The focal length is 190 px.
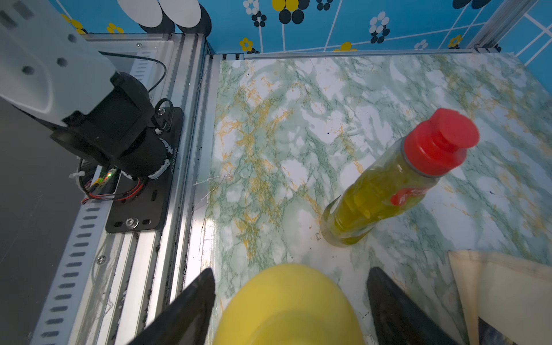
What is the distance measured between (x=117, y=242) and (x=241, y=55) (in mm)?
388

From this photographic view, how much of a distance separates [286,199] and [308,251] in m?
0.072

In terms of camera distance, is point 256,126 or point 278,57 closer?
point 256,126

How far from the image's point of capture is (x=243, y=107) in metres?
0.352

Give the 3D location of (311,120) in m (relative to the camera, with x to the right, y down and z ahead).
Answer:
(0.045, -0.081, 0.349)

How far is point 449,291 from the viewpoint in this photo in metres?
0.247

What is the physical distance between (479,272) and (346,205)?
7.69 inches

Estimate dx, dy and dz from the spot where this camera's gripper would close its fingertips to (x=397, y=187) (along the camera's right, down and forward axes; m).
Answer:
(0.075, -0.039, 0.037)

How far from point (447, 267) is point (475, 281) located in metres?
0.035

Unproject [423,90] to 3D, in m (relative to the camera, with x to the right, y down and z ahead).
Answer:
(0.285, -0.153, 0.401)

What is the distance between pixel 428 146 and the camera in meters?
0.110

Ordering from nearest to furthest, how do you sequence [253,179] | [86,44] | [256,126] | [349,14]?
1. [86,44]
2. [253,179]
3. [256,126]
4. [349,14]

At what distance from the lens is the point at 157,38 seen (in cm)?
41.3

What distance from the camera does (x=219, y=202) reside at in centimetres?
27.8

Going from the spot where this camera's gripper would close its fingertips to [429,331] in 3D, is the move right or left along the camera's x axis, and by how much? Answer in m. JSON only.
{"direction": "right", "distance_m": 0.044}

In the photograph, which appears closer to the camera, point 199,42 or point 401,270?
point 401,270

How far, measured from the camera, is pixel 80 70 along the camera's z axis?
15.3cm

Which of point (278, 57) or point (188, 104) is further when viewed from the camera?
point (278, 57)

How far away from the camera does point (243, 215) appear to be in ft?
0.894

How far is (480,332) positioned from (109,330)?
0.392m

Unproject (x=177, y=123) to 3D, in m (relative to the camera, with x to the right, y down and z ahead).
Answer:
(-0.183, -0.071, 0.323)

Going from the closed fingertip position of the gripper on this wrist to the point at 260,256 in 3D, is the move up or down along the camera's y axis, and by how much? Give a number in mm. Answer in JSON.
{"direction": "down", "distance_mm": 56}

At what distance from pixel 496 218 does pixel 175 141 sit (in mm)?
511

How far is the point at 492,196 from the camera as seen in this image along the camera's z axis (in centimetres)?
30.8

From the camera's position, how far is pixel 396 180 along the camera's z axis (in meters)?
0.131

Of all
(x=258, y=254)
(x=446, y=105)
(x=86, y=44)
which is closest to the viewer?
(x=86, y=44)

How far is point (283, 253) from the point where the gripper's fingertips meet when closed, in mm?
168
